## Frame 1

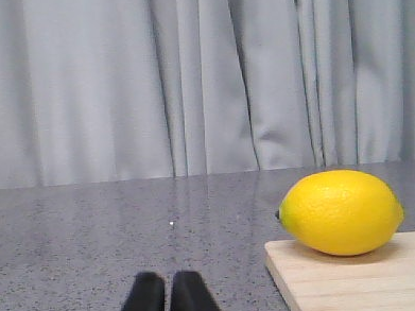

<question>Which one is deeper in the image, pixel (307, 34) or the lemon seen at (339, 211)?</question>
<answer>Looks like pixel (307, 34).</answer>
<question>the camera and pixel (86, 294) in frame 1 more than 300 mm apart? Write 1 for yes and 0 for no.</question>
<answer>1</answer>
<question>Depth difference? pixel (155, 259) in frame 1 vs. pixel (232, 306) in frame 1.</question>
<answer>Pixel (155, 259) in frame 1 is farther by 88 mm.</answer>
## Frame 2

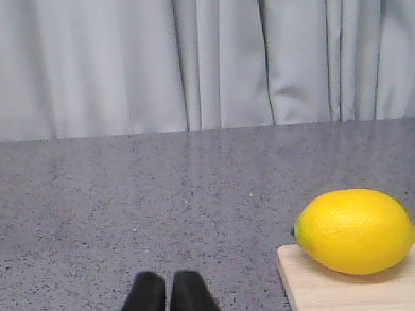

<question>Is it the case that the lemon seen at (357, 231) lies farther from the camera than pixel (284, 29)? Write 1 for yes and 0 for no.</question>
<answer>0</answer>
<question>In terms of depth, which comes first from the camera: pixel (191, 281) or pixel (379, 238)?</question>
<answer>I'd say pixel (191, 281).</answer>
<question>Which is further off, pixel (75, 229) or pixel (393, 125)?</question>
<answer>pixel (393, 125)</answer>
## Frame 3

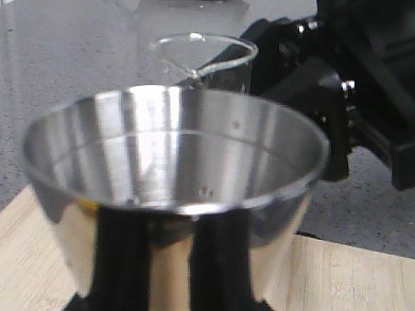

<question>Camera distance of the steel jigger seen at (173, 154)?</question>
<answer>I'd say 106 mm.</answer>
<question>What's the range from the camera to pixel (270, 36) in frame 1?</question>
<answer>I'd estimate 729 mm.</answer>
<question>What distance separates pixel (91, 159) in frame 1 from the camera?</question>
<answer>It's 743 mm away.</answer>
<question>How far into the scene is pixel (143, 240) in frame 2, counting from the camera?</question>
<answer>Around 508 mm.</answer>
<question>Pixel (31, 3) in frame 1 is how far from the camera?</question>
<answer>Roughly 702 mm from the viewpoint.</answer>
